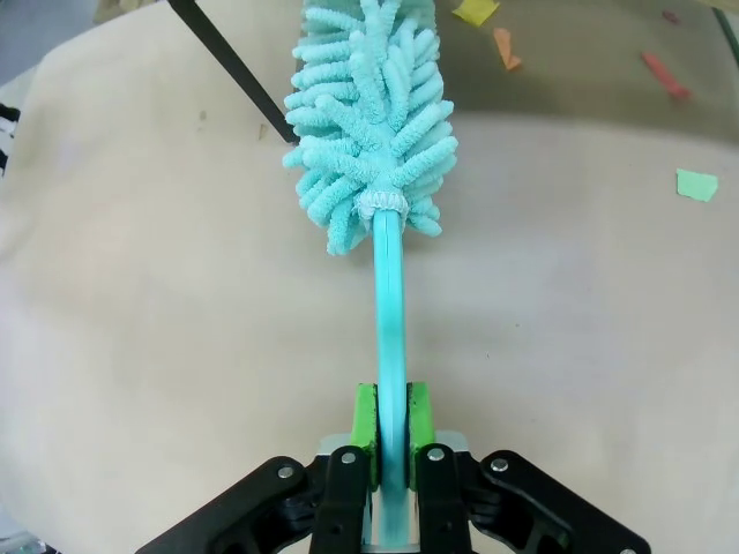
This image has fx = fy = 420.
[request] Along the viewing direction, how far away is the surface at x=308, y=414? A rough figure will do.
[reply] The surface at x=308, y=414 sits about 0.26 meters away.
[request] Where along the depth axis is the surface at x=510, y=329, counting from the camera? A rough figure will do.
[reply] The camera is 0.25 meters from the surface at x=510, y=329.
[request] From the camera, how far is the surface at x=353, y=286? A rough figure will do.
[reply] Close to 0.27 meters.
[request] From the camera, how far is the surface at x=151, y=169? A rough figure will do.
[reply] Close to 0.31 meters.
